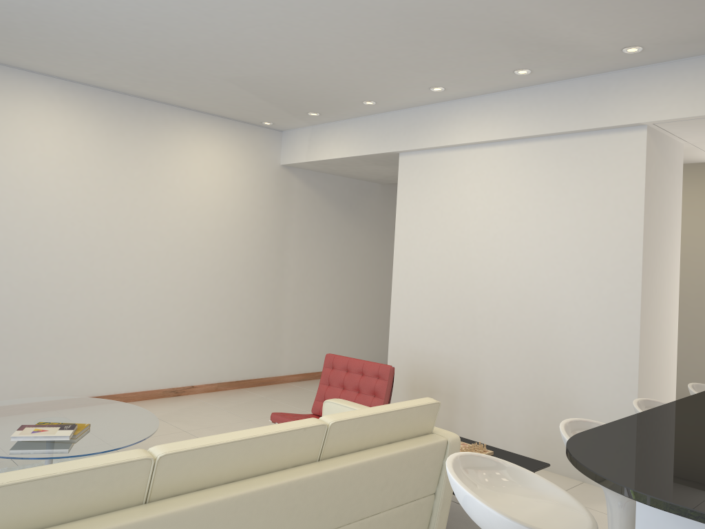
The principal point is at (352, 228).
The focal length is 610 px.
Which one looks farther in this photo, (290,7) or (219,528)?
(290,7)

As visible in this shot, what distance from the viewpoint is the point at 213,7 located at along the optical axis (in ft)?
13.0

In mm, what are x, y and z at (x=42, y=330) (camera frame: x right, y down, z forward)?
(-2935, 969, 5767)

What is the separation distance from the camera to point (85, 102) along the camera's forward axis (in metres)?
6.03

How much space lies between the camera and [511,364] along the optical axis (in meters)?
5.25

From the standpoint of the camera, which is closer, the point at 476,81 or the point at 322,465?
the point at 322,465

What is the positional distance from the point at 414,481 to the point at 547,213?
2.88 meters

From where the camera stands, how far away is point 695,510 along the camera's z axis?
1.06 meters

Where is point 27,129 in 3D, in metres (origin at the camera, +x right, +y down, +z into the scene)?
(-3.02, -0.92, 5.67)

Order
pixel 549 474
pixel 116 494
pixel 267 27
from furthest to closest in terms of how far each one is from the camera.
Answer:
pixel 549 474 > pixel 267 27 > pixel 116 494

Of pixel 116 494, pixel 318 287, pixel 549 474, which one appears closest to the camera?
pixel 116 494

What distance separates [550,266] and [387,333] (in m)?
4.38

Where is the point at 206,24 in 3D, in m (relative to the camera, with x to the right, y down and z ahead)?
(-1.02, -1.43, 4.27)

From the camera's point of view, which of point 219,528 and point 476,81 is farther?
point 476,81

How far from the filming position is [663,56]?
4361 millimetres

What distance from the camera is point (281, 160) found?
25.3ft

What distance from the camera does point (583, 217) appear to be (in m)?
4.90

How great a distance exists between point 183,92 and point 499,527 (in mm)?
5427

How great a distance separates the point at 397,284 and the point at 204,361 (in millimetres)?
2458

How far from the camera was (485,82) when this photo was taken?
5.21 meters

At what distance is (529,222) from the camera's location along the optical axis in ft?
17.2

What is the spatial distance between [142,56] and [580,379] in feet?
14.5

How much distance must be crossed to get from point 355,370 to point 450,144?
2.33 metres
